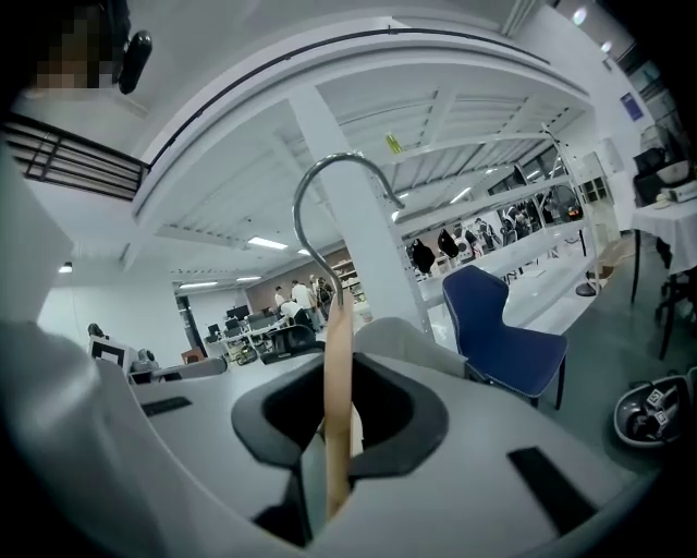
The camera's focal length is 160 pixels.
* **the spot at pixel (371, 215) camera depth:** 75 centimetres
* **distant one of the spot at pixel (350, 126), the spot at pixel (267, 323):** the spot at pixel (267, 323)
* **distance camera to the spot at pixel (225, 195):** 177 centimetres
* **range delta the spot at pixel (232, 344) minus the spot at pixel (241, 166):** 266 centimetres
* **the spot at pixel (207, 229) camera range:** 223 centimetres
